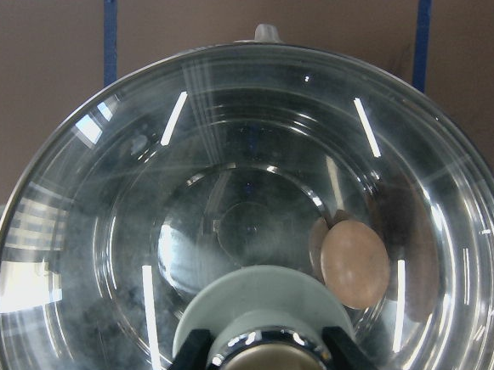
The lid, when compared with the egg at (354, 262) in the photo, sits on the left.
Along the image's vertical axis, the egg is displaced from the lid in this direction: down.
